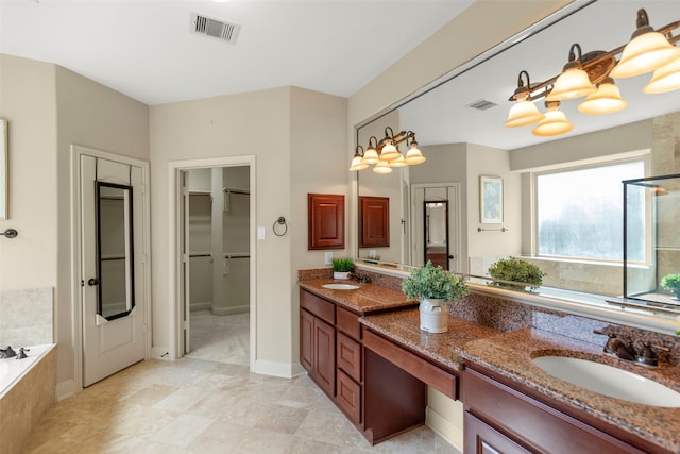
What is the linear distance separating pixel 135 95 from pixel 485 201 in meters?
3.43

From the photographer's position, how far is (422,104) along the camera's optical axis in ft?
7.55

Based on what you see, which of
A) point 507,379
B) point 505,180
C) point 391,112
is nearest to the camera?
point 507,379

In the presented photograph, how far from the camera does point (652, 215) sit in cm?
117

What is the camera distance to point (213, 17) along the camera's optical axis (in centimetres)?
203

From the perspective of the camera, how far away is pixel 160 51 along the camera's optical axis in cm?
239

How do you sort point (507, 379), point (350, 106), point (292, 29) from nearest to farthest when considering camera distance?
point (507, 379)
point (292, 29)
point (350, 106)

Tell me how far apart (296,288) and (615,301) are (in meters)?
2.32

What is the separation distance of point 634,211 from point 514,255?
57cm

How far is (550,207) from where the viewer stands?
157cm

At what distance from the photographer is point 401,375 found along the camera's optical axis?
6.79 ft

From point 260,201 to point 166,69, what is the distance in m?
1.38

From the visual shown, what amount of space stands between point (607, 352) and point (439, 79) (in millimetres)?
1794

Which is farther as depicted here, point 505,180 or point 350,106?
point 350,106

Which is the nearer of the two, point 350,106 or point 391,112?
point 391,112

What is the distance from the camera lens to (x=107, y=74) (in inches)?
108

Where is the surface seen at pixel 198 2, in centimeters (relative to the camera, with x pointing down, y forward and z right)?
(-138, 189, -88)

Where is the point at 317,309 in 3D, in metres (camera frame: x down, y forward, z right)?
(0.70, 2.59, -0.19)

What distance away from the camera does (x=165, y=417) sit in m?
2.26

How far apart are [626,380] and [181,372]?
10.8ft

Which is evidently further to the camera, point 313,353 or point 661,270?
point 313,353

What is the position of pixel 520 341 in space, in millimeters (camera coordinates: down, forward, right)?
(493, 1317, 774)

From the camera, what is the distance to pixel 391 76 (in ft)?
8.48
